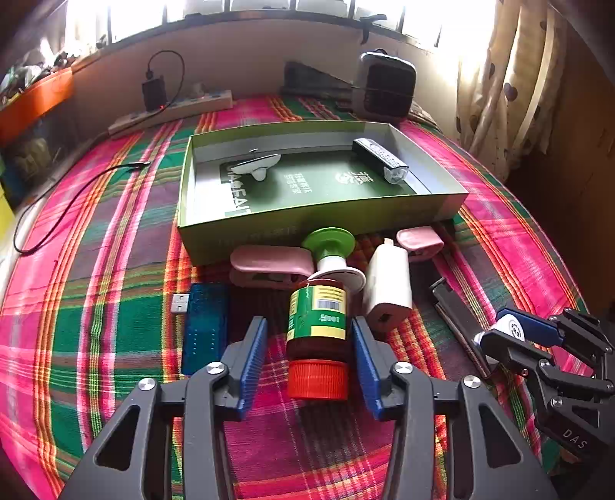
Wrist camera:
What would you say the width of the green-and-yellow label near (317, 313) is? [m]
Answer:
0.025 m
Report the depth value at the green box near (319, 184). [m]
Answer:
0.207 m
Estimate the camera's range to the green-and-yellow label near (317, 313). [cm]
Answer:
10.1 cm
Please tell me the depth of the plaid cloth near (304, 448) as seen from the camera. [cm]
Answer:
8.8 cm
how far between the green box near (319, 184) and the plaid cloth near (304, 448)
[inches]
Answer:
7.8 in
